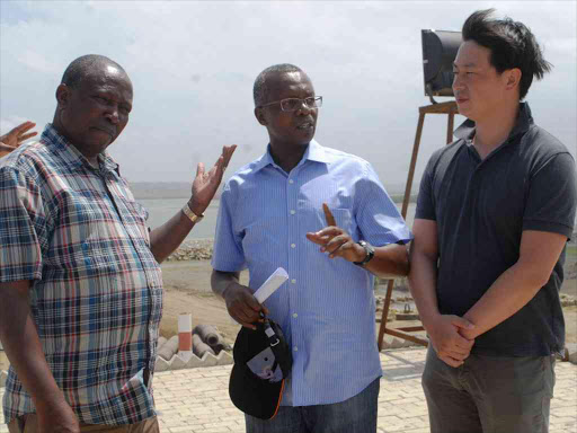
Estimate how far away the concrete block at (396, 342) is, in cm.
886.7
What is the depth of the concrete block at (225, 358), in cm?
821.9
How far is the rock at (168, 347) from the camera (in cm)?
884.4
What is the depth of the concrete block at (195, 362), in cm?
805.5
